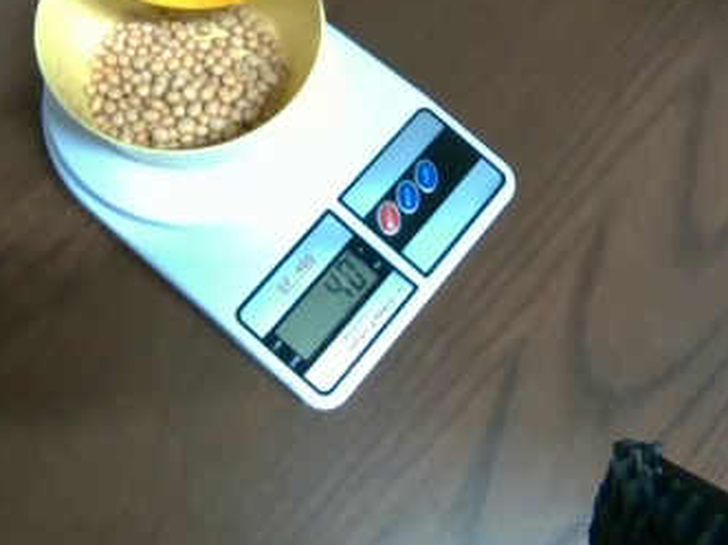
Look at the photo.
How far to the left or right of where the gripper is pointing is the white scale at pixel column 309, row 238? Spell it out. Right: two centimetres
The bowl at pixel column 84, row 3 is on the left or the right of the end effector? Left
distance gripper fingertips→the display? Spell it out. Twenty-three centimetres
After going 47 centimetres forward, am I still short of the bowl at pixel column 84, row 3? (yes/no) No
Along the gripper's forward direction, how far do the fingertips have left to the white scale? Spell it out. Twenty-three centimetres
